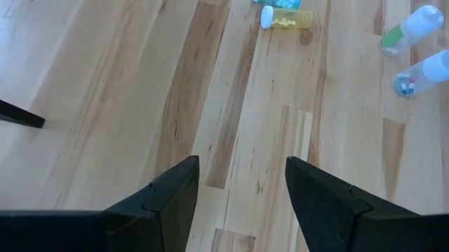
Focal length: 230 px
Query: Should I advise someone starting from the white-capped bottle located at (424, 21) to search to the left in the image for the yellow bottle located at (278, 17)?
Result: yes
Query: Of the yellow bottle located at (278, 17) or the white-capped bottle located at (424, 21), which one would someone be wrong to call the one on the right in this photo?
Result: the yellow bottle
